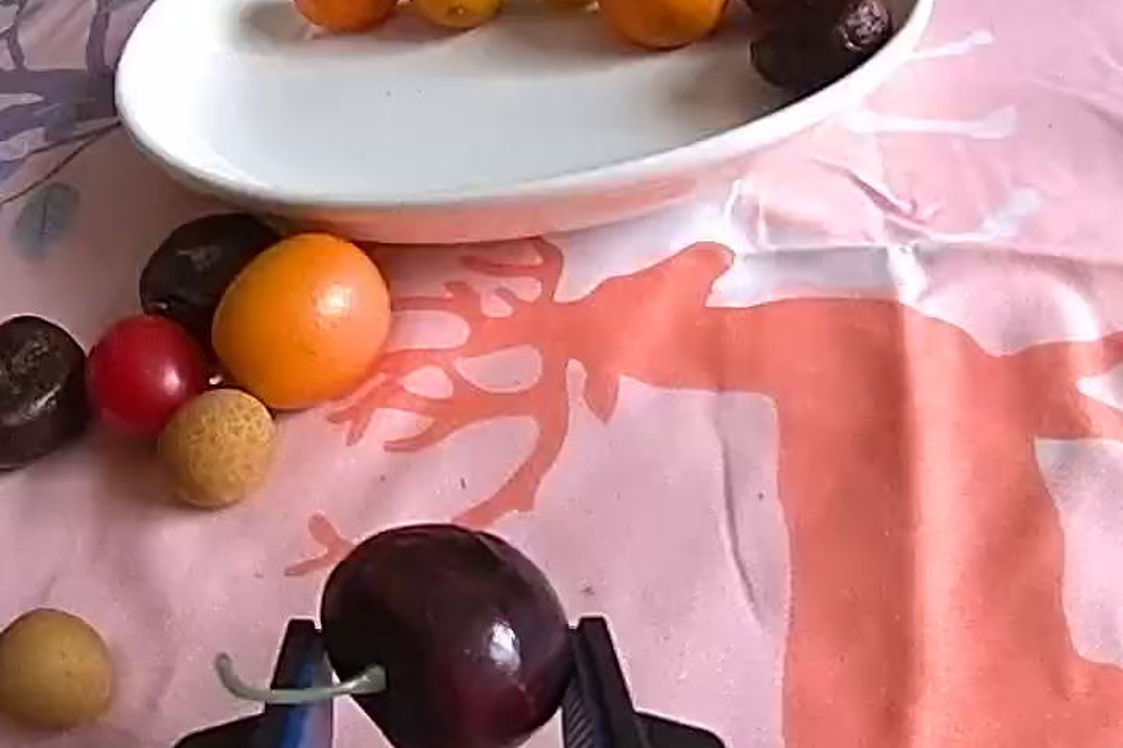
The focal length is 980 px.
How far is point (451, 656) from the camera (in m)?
0.10
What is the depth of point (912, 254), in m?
0.21
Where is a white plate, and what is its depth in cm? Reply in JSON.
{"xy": [310, 131], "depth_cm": 28.5}
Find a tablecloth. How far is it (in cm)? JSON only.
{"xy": [1104, 162], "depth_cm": 21.5}
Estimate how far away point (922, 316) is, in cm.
19.8
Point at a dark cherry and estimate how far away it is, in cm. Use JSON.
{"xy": [448, 647], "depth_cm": 10.4}
